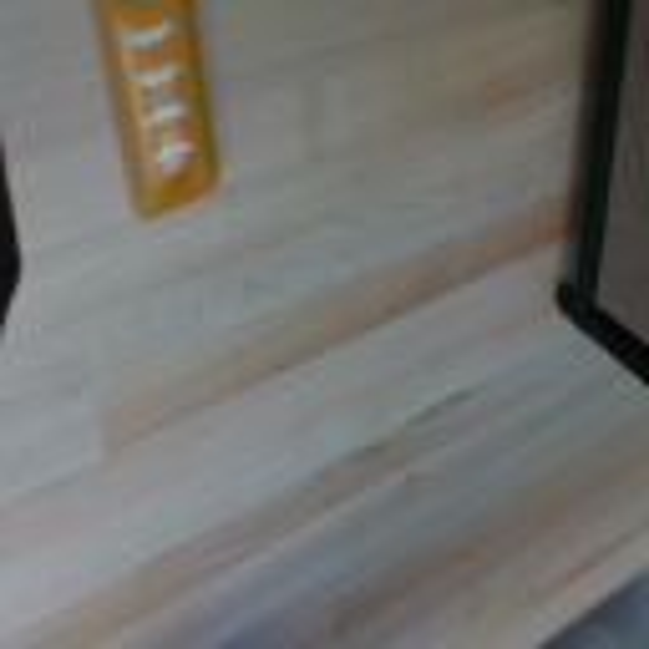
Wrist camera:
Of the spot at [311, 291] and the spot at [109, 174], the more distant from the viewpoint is the spot at [311, 291].
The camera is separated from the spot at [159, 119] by 348 millimetres.
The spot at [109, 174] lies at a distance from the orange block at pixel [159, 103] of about 47 millimetres.
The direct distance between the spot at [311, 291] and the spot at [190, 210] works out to 100 millimetres.
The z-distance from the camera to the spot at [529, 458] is 608 millimetres.
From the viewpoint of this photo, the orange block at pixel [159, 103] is 346 millimetres away.
